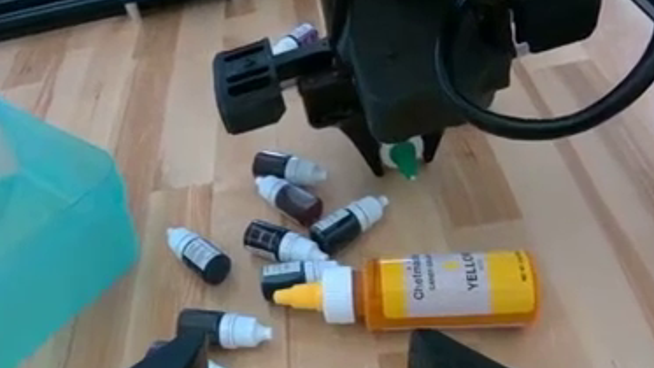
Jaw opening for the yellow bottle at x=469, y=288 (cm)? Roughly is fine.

3 centimeters.

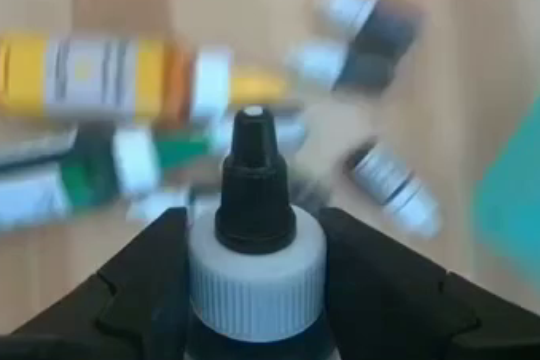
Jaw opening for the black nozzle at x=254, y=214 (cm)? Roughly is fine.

1 centimeter.

